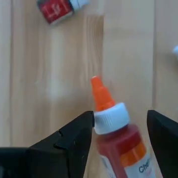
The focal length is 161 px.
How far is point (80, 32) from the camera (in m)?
0.134
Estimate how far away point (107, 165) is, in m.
0.115
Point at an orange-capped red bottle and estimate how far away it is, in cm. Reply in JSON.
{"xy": [115, 133], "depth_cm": 11.2}
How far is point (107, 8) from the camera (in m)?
0.134
